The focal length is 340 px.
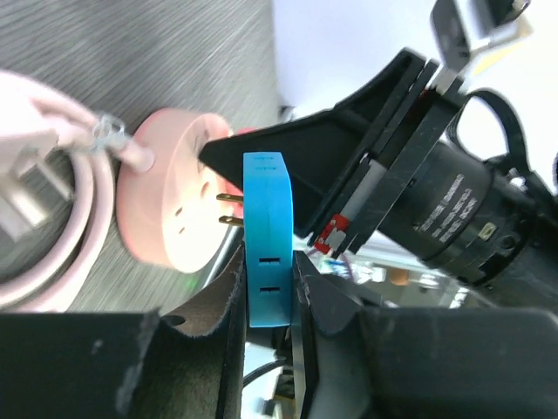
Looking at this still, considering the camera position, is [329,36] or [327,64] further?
[327,64]

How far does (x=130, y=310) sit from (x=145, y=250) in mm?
46

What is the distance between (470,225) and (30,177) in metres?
0.18

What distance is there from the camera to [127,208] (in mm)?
176

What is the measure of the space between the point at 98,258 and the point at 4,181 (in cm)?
6.5

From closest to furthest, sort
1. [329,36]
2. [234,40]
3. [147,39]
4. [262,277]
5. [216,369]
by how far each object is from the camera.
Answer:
[216,369] → [262,277] → [147,39] → [234,40] → [329,36]

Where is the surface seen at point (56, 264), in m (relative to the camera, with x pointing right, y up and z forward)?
(-0.094, -0.022, 0.143)

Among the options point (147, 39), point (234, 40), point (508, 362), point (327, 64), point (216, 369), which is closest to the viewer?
point (508, 362)

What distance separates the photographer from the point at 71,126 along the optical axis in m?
0.13

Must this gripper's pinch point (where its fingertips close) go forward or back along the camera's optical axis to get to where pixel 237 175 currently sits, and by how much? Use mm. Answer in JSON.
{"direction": "forward", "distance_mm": 39}

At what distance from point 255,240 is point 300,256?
2.1 centimetres

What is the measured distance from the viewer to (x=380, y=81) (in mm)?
158

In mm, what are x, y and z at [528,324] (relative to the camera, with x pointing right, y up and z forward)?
(25, -11, 34)

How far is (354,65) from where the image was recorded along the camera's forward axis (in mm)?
448

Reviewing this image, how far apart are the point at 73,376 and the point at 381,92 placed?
16.6 cm

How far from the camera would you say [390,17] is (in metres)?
0.39

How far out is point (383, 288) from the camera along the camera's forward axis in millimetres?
689

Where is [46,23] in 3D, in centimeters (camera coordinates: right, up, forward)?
(-8.7, 7.0, 12.7)

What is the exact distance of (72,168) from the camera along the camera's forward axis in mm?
150

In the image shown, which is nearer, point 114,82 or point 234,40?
point 114,82

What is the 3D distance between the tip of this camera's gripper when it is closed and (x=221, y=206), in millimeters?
104

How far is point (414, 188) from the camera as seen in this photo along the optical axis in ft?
0.51

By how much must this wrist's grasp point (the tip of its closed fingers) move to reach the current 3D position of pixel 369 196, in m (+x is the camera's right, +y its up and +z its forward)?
(0.043, 0.025, 0.003)

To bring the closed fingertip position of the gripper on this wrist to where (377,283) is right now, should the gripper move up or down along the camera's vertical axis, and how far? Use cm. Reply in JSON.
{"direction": "down", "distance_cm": 12.4}

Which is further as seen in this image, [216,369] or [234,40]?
[234,40]

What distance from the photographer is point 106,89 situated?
0.528ft

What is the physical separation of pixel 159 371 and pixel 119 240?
169mm
